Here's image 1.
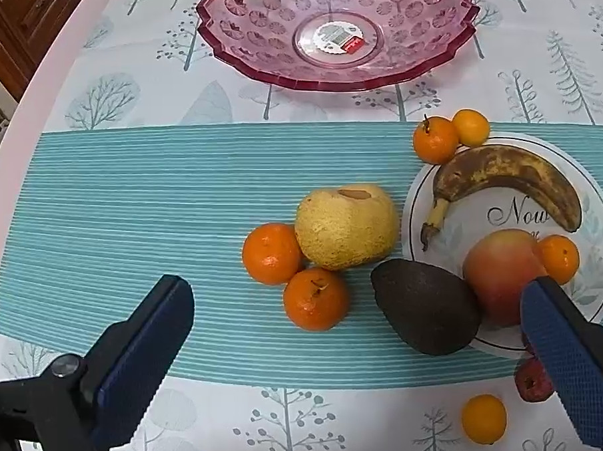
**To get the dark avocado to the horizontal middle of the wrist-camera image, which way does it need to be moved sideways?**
Left

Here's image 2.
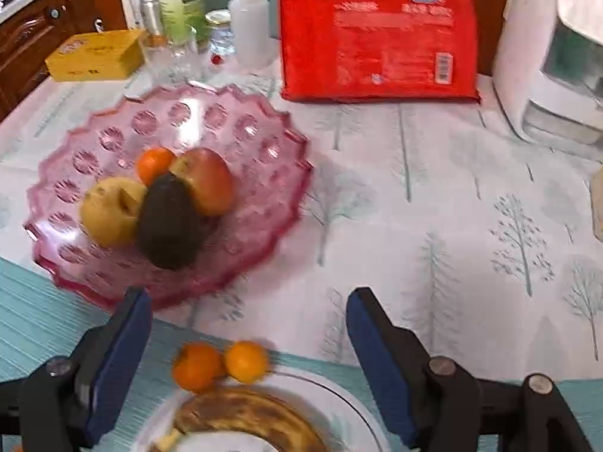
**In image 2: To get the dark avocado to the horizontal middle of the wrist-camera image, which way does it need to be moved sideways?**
Right

